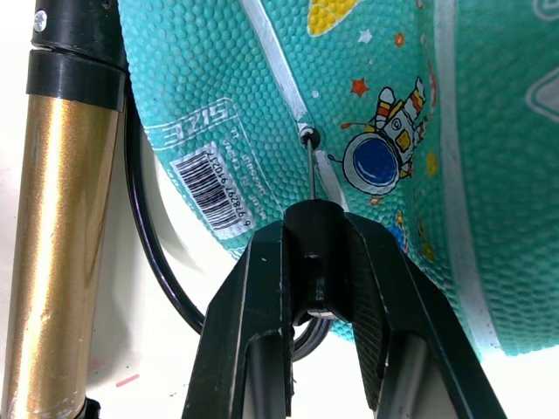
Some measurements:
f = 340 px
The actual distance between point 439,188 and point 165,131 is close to 7.8 cm.
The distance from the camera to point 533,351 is 8.4 cm.
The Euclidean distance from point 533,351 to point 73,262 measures 14.9 cm.
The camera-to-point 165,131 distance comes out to 10.4 cm.
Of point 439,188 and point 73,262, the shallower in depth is point 439,188.
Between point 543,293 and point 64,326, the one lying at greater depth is point 64,326.
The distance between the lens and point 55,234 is 12.4 cm.
